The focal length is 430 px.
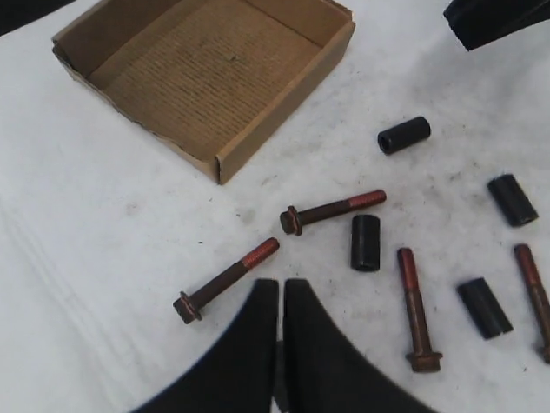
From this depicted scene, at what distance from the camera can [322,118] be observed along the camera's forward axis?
0.320 metres

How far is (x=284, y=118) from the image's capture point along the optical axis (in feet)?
1.032

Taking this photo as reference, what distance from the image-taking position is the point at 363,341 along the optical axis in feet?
0.844

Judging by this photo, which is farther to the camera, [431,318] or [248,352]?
[431,318]

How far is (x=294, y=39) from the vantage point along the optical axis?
13.64 inches

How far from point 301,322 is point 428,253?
0.209 meters

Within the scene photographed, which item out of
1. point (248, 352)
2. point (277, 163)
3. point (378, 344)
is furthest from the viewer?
point (277, 163)

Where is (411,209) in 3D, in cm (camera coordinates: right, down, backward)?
(9.2, 0.2, -29.2)

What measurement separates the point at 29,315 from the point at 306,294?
0.725 ft

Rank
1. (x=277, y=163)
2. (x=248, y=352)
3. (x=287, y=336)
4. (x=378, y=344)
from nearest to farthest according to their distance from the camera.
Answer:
(x=248, y=352)
(x=287, y=336)
(x=378, y=344)
(x=277, y=163)

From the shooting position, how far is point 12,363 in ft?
0.818

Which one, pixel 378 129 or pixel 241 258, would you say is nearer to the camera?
pixel 241 258

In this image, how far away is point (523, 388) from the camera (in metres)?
0.249

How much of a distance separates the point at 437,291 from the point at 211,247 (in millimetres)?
144

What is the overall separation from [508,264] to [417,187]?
0.074 m

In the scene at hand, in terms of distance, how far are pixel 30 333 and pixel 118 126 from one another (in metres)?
0.146

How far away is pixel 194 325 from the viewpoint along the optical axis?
0.259m

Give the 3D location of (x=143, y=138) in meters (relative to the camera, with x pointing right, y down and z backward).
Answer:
(-0.095, -0.049, -0.309)

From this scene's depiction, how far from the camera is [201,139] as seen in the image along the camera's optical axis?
308 millimetres

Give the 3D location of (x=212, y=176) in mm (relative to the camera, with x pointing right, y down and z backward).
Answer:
(-42, -20, -284)

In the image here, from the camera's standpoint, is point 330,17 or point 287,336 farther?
point 330,17

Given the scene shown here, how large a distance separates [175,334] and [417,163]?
0.651 ft

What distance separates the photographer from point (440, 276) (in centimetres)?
27.4
